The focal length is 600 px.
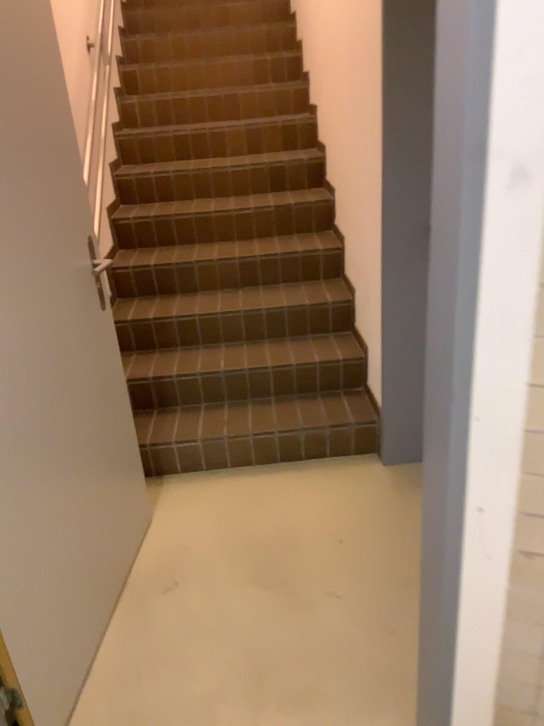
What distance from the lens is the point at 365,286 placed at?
8.11ft

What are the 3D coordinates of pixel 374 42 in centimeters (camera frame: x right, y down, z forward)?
(33, -101, 193)

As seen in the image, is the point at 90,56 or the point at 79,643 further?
the point at 90,56

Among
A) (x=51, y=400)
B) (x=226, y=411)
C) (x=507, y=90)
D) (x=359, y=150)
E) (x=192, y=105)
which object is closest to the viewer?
(x=507, y=90)

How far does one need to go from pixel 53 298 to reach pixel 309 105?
2.66m

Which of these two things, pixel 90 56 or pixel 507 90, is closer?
pixel 507 90

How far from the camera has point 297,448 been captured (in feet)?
8.09

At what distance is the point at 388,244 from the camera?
2236mm

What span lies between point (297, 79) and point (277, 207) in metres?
1.23

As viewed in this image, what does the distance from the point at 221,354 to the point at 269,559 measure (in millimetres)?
1008

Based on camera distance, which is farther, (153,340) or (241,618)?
(153,340)

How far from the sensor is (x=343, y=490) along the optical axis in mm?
2318

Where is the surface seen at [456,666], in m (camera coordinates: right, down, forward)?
(0.34, 0.56, 1.09)

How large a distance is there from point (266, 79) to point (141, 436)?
2.59 m

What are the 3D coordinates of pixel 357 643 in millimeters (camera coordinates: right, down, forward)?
(241, 807, 1676)

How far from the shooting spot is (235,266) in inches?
118

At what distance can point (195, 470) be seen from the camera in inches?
97.3

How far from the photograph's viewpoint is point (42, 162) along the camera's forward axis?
4.89 ft

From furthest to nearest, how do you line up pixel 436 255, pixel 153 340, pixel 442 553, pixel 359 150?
pixel 153 340, pixel 359 150, pixel 442 553, pixel 436 255

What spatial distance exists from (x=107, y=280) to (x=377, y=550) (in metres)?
1.83

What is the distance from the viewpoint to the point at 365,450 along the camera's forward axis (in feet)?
8.25

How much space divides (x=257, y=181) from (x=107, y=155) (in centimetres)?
80

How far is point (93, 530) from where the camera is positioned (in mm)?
1698
